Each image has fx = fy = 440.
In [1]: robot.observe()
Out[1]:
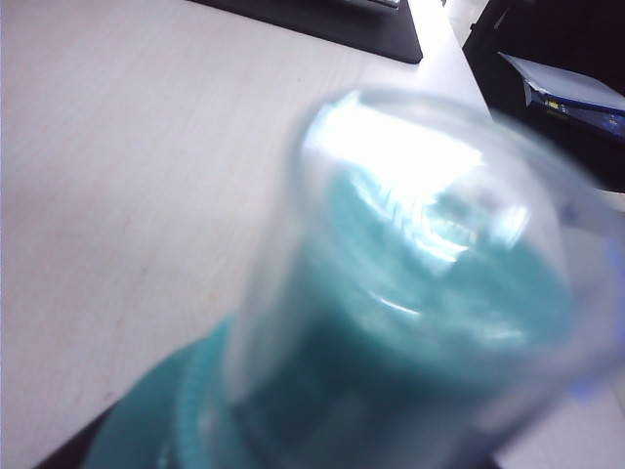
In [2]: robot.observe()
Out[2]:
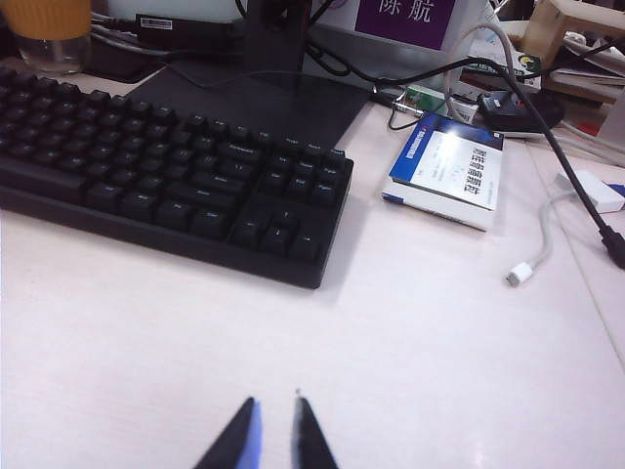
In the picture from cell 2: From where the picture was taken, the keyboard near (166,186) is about 31.2 centimetres away.
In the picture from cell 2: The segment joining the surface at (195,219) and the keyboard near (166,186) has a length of 4.4 centimetres.
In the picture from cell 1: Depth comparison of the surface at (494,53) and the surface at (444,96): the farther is the surface at (494,53).
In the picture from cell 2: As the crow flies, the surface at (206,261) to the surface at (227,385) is 9.3 centimetres.
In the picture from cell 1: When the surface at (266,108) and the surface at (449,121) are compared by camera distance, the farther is the surface at (449,121).
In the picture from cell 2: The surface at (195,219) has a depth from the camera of 28.7 centimetres.
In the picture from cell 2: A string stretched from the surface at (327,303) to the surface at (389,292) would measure 4.6 centimetres.
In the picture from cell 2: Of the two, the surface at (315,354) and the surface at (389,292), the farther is the surface at (389,292).
